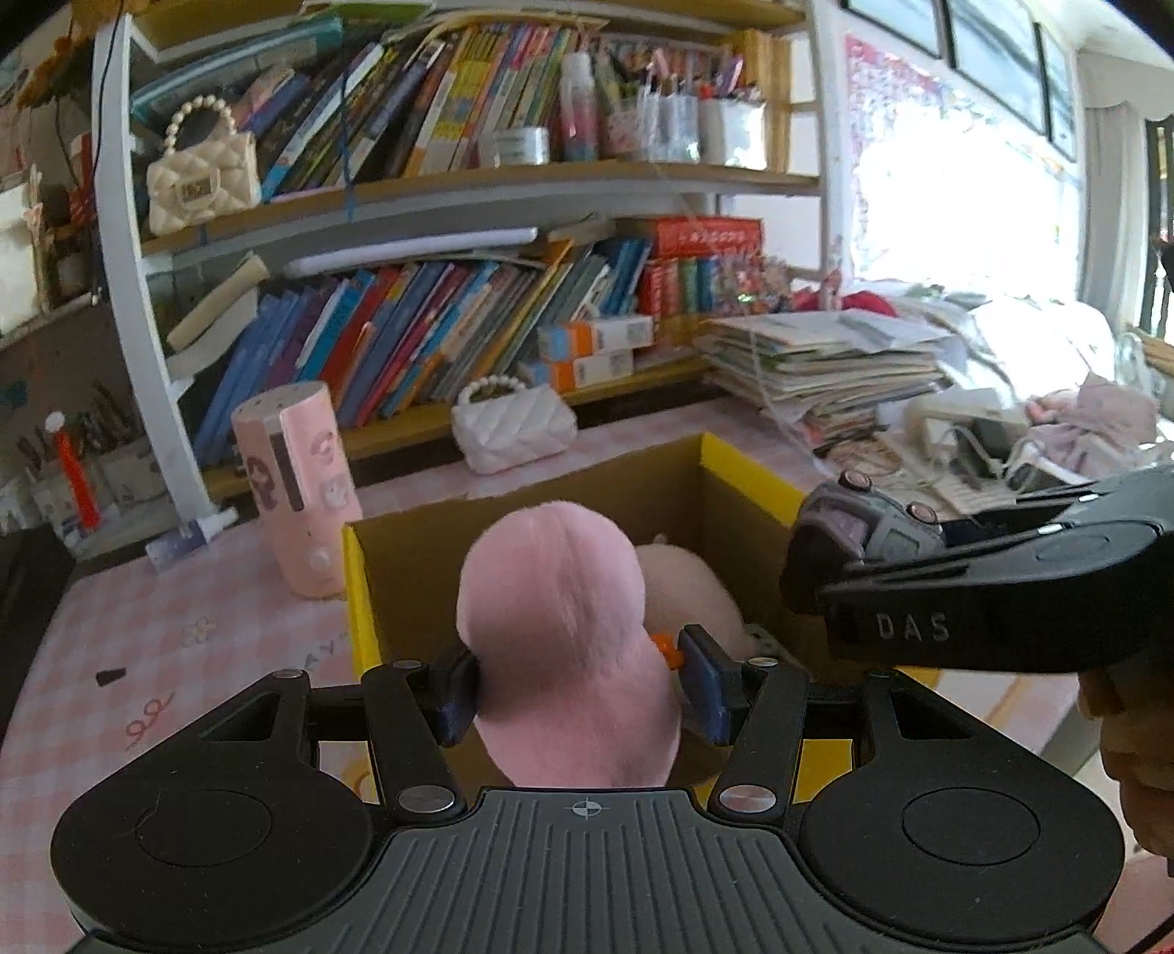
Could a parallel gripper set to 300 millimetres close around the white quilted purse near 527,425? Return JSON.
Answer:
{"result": true}
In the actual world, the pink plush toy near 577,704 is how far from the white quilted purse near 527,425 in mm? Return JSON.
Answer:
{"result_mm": 503}
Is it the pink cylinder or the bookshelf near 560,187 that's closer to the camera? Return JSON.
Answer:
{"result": "pink cylinder"}
